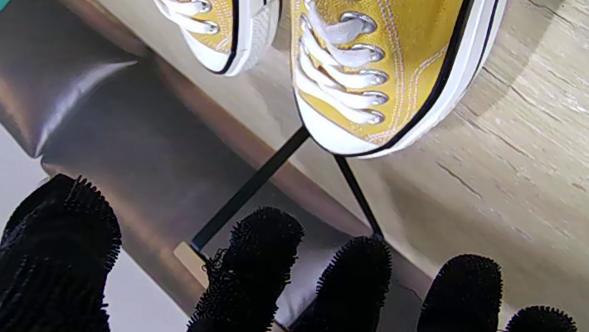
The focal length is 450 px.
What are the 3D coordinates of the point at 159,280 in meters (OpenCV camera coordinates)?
(-0.163, 0.139, 0.530)

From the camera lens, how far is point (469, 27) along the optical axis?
161 millimetres

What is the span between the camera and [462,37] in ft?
0.535

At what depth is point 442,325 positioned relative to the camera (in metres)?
0.111

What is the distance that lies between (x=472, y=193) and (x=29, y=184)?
0.531 meters

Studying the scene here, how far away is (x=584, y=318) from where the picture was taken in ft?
1.056

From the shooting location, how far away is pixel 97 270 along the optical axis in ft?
0.246

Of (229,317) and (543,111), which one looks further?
(543,111)

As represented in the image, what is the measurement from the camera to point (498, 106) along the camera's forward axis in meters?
0.223

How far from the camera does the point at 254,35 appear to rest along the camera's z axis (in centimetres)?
28.2

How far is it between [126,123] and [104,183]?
3.43 inches

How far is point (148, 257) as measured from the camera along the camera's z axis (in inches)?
21.20

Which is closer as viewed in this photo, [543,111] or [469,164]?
[543,111]

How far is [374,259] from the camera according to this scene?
131 mm

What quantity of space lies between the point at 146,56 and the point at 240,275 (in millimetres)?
578

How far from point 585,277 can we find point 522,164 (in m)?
0.096

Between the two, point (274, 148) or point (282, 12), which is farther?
point (274, 148)

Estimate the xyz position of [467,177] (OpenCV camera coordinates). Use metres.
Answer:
(0.106, 0.008, 0.292)

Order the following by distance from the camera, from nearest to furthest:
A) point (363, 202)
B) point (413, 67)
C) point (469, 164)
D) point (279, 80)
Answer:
1. point (413, 67)
2. point (469, 164)
3. point (279, 80)
4. point (363, 202)

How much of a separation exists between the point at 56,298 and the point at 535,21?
17.8cm

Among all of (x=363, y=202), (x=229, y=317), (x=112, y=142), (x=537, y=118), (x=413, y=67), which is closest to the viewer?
(x=229, y=317)

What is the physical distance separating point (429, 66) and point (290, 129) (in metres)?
0.291

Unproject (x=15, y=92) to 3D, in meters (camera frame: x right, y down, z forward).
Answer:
(-0.393, -0.103, 0.611)
